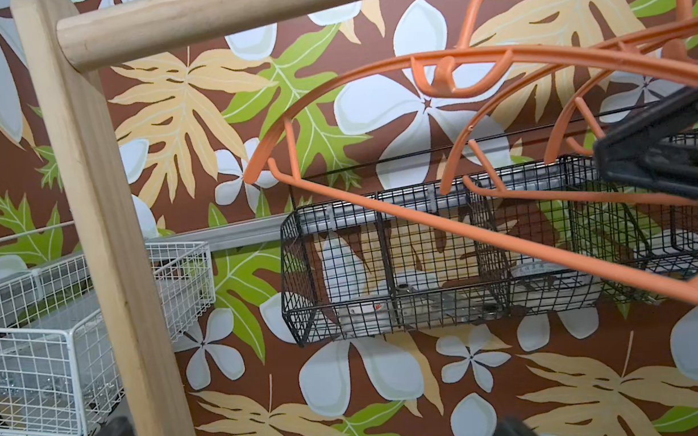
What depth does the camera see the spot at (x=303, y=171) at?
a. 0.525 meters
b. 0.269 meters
a
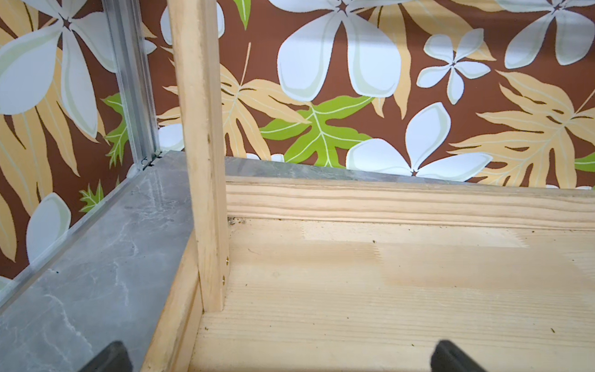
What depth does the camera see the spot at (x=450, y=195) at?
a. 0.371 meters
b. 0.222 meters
a
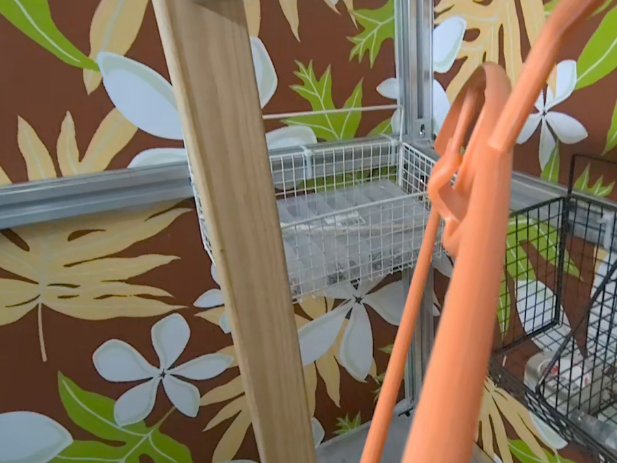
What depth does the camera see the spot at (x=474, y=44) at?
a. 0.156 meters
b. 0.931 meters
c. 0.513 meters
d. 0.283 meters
c
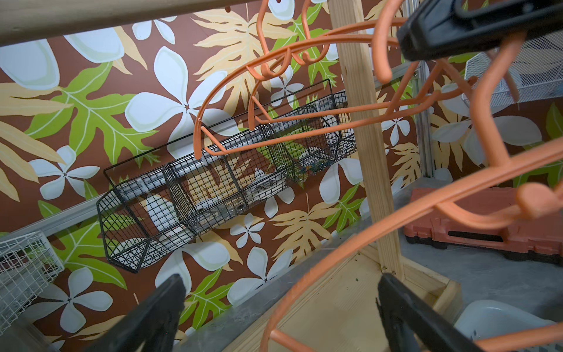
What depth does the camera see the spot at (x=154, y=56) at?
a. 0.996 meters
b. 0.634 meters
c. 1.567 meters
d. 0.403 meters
d
